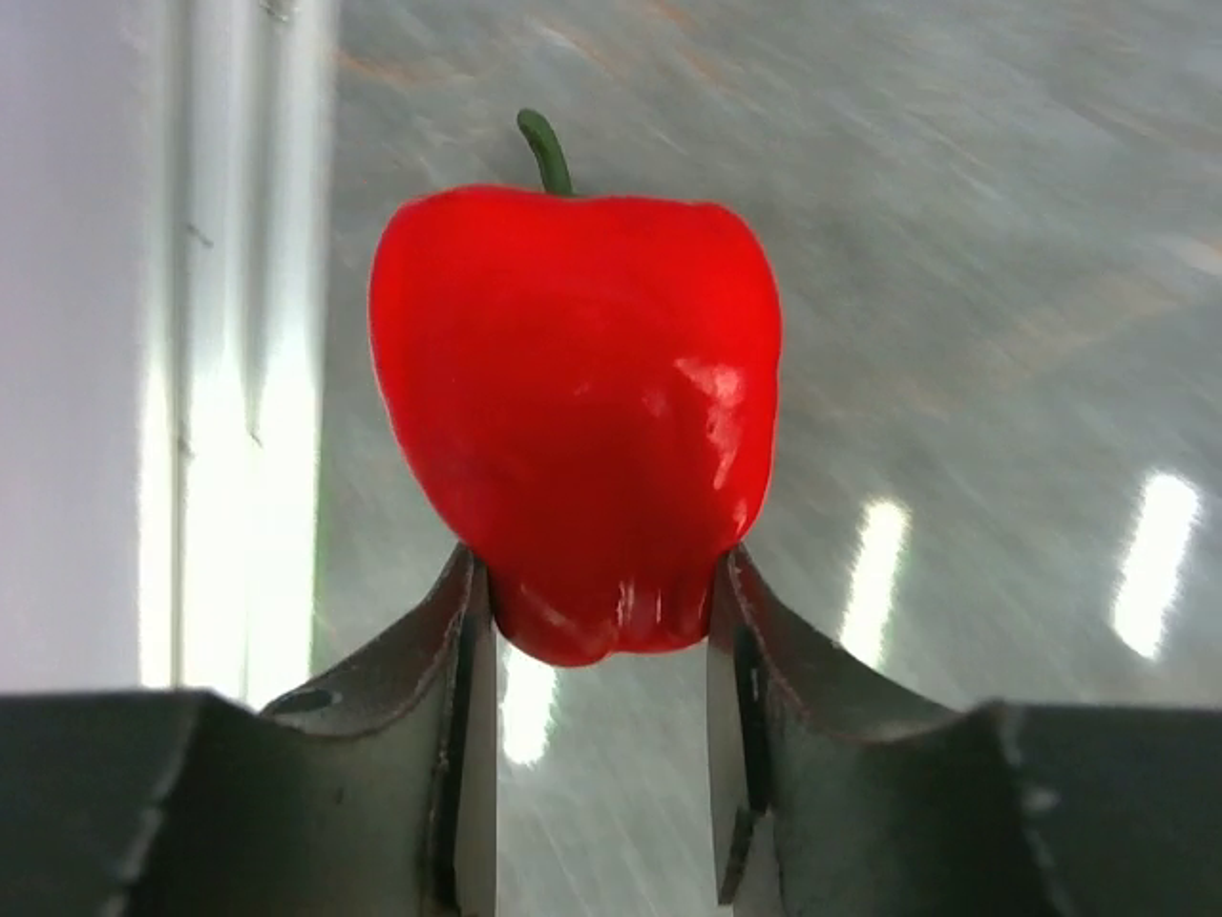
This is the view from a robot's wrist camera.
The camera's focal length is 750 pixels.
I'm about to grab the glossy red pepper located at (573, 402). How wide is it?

approximately 6.5cm

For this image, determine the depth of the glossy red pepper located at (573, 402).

approximately 11.5cm

